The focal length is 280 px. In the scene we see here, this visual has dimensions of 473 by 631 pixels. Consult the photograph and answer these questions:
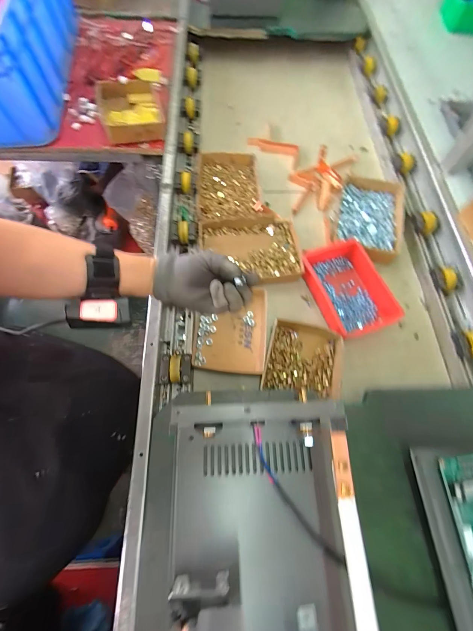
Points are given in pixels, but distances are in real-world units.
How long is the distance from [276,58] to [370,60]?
302 mm

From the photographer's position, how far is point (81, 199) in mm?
1136

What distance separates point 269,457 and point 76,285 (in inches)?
13.55

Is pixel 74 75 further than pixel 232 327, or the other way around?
pixel 74 75

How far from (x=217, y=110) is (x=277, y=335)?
72.6cm

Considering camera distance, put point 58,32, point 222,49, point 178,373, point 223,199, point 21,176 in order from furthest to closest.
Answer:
point 21,176, point 222,49, point 58,32, point 223,199, point 178,373

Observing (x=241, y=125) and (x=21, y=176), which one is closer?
(x=241, y=125)

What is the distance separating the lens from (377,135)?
78.3 centimetres

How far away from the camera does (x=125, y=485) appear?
3.663ft

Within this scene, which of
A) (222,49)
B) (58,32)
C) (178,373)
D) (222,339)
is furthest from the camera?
(222,49)

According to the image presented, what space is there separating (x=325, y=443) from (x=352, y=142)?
2.729ft

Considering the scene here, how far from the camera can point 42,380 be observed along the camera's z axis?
37.0 centimetres

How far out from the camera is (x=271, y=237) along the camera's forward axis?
63.3 cm

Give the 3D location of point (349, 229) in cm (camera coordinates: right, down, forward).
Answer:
(26.3, -19.9, 64.5)

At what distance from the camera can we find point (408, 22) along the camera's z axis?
0.92 meters

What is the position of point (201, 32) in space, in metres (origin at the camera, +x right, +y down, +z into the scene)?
(-0.112, -0.900, 0.883)

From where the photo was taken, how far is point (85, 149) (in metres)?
0.67

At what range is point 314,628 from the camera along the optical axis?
32.5 centimetres

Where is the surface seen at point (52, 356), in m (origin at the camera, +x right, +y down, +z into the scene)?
(-0.270, 0.060, 0.406)

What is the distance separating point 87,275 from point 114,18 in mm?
1090

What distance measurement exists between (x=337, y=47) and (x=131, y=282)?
1.12 meters

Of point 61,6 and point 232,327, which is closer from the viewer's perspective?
point 232,327

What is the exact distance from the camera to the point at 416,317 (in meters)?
0.59
